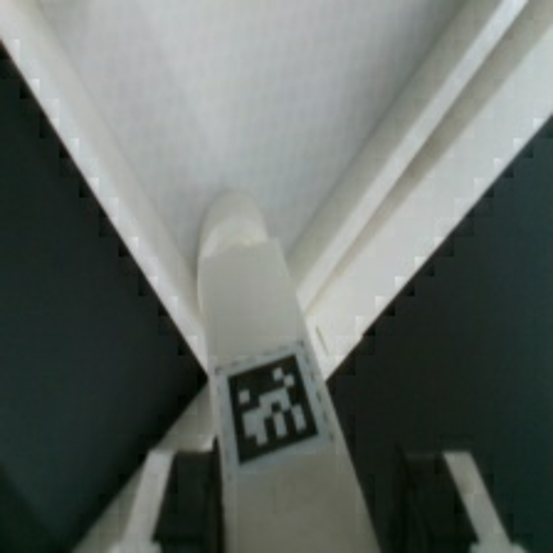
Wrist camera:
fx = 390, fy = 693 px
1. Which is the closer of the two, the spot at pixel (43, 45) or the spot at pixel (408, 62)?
spot at pixel (43, 45)
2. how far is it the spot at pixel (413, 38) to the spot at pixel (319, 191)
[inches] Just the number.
2.3
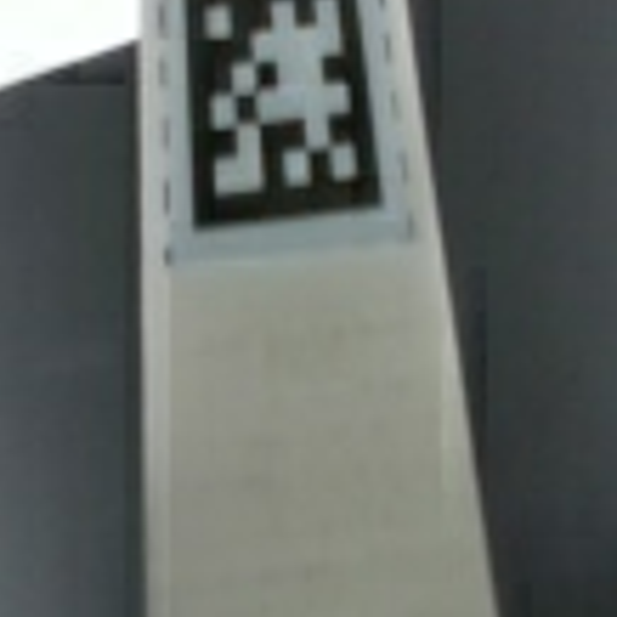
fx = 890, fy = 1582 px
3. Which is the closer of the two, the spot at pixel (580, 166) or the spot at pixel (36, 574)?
spot at pixel (580, 166)
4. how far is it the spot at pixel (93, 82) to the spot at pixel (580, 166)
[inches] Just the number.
5.8
